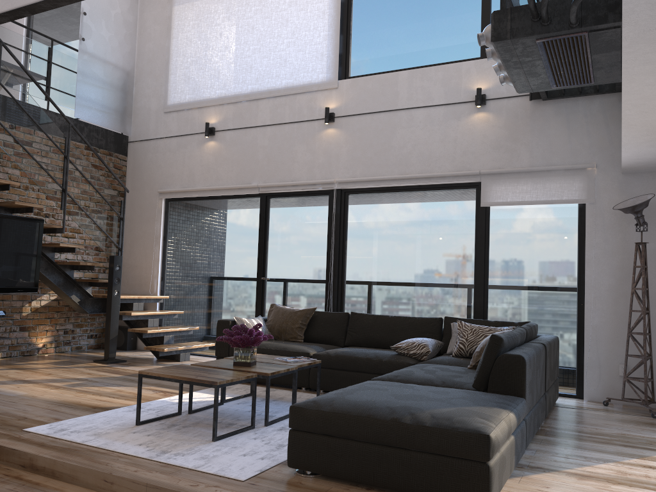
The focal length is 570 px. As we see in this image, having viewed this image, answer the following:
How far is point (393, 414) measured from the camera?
2.65m

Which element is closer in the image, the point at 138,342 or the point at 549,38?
the point at 549,38

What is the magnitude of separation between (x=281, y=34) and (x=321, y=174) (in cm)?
185

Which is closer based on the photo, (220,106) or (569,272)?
(569,272)

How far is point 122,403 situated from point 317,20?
4764mm

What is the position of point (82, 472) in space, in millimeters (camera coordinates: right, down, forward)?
(-1223, 1084, 2828)

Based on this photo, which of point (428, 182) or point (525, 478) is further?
point (428, 182)

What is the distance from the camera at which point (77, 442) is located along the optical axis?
127 inches

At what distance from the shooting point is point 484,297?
18.6 feet

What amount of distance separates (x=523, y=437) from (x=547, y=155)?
124 inches

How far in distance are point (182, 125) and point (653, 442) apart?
248 inches

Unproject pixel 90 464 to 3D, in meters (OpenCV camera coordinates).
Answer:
(-1.20, 1.06, 2.86)

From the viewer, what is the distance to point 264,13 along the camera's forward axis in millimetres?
7040

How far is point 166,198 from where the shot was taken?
765 cm

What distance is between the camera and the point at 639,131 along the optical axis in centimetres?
379

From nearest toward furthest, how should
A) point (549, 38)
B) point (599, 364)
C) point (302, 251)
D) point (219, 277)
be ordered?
point (549, 38), point (599, 364), point (302, 251), point (219, 277)

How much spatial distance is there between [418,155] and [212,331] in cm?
335

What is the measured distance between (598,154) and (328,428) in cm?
392

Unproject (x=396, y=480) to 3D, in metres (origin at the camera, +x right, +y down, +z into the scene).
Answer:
(0.31, 1.02, 2.56)

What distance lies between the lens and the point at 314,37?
263 inches

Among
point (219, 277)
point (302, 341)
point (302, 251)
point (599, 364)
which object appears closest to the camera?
point (599, 364)

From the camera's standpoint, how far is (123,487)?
2694 millimetres

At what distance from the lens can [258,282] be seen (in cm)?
688
